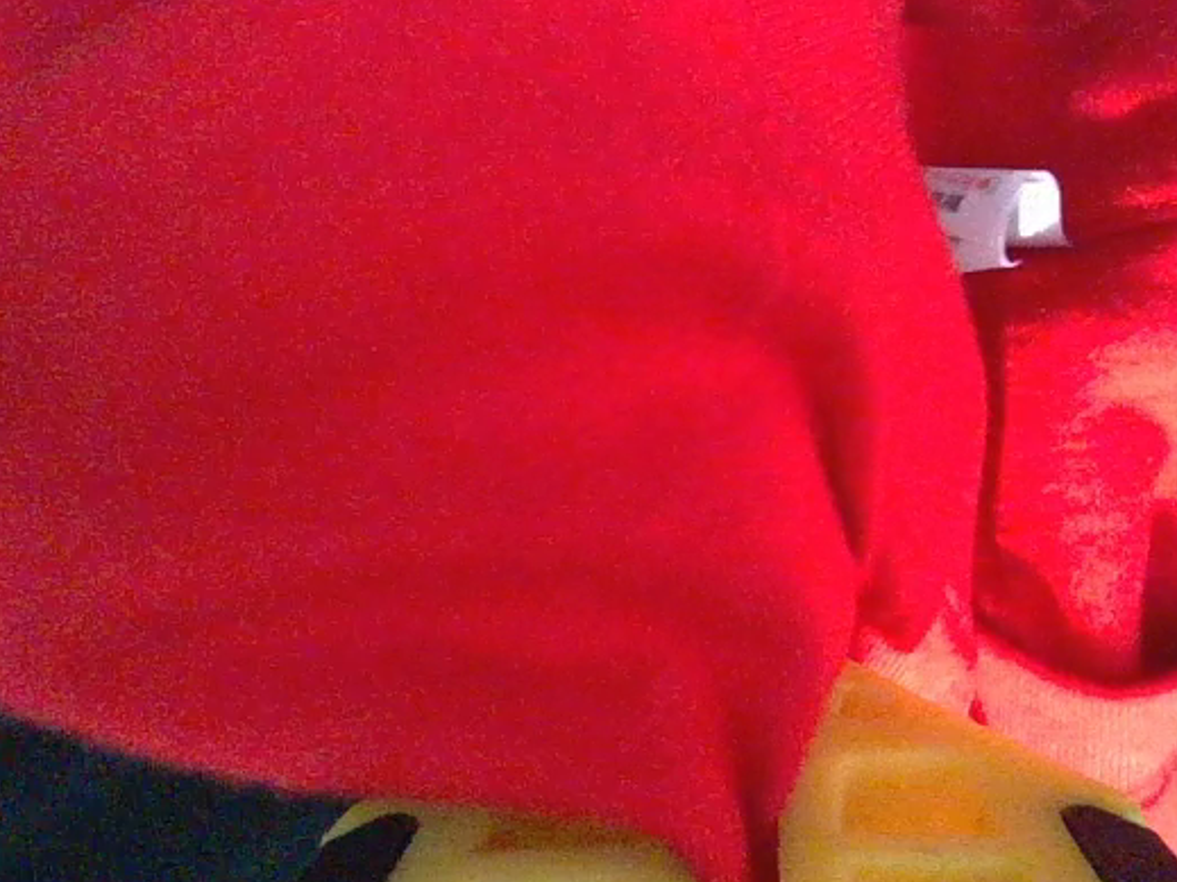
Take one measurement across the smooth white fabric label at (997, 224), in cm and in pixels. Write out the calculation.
Real size ≈ 1.2 cm
Opposite edges: (991, 170), (1003, 269)
Size in pixels = √((1003 − 991)² + (269 − 170)²) = 100 px
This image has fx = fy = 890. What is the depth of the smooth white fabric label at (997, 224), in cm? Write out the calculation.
Depth = focal length × real size / size in pixels = 890 × 1.2 / 100 = 10.7 cm
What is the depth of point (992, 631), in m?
0.112
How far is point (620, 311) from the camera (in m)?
0.078
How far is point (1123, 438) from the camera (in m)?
0.105
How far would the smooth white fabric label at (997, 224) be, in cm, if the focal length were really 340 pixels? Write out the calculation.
Depth = focal length × real size / size in pixels = 340 × 1.2 / 100 = 4.1 cm
